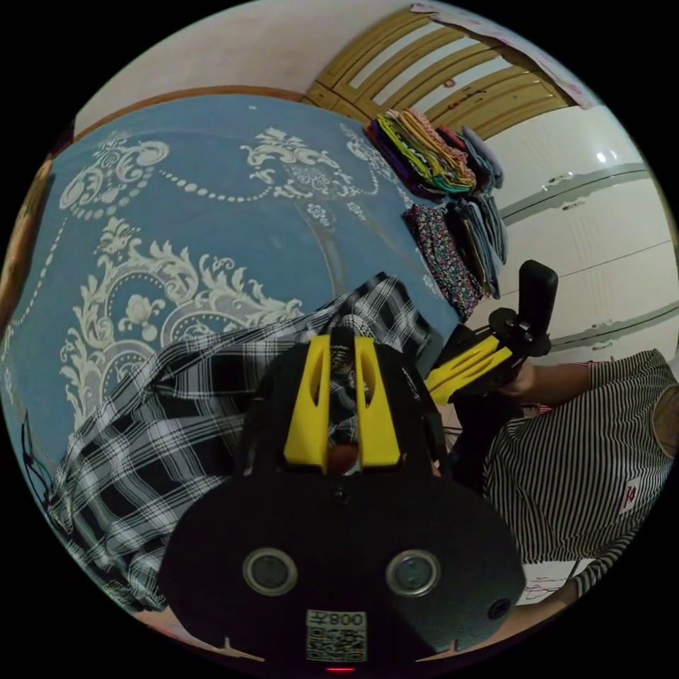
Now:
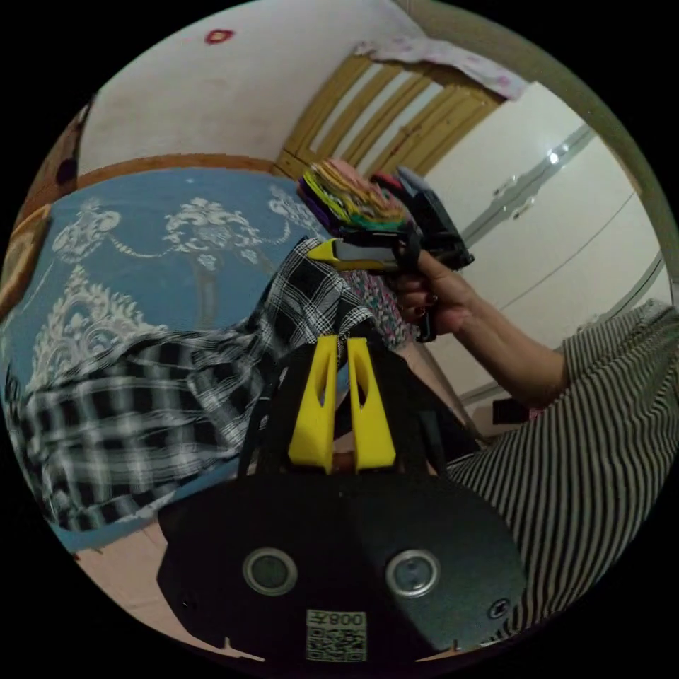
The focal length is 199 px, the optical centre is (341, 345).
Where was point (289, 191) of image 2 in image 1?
[358, 132]
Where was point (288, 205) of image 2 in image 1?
[364, 149]
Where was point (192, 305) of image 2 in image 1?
[322, 273]
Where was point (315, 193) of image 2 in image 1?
[393, 142]
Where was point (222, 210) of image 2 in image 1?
[306, 147]
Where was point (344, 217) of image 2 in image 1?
[426, 175]
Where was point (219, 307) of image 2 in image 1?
[349, 275]
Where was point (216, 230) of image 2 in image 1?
[310, 172]
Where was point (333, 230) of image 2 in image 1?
[412, 185]
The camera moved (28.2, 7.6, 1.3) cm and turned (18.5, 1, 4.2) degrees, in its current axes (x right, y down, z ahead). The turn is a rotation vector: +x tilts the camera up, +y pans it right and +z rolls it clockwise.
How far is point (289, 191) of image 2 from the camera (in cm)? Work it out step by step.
Same point in image 1: (358, 132)
Lens distortion: too large to triangulate
Estimated depth: about 88.0 cm
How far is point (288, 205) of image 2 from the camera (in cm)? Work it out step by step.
Same point in image 1: (364, 149)
Lens distortion: too large to triangulate
Estimated depth: about 79.6 cm
